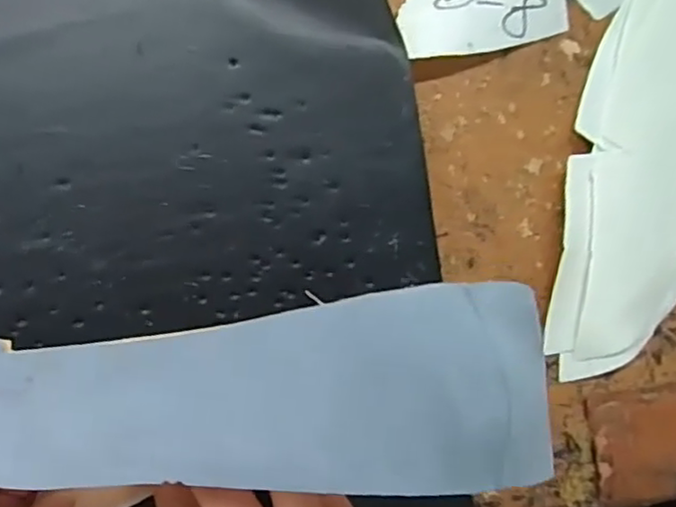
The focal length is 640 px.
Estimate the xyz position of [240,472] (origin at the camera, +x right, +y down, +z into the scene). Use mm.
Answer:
(-33, 73, 203)

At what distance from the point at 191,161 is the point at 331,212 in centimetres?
6.8

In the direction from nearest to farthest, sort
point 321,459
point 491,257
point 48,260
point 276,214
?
point 321,459, point 48,260, point 276,214, point 491,257

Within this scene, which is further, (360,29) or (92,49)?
(360,29)

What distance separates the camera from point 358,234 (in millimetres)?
307

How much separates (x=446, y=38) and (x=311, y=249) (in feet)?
0.417

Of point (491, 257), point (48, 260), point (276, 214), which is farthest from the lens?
point (491, 257)

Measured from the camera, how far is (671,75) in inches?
14.77

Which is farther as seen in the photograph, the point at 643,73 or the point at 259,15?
the point at 643,73

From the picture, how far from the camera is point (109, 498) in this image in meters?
0.251

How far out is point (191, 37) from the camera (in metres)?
0.290

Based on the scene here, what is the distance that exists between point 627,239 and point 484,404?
0.636 ft

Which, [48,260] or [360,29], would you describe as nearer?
[48,260]

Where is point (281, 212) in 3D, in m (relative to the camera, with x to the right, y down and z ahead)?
(-0.028, -0.018, 0.296)

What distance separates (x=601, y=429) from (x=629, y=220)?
106mm

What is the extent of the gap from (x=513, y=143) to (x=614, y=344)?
0.379 ft

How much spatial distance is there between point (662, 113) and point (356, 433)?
0.856 ft

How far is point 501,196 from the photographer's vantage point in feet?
1.160

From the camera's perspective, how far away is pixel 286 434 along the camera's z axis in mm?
204

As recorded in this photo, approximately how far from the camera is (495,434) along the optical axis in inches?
7.76

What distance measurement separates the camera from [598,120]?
37.3cm

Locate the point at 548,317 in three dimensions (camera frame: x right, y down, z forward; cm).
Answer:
(10.2, 3.5, 35.0)

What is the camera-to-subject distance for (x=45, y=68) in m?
0.266
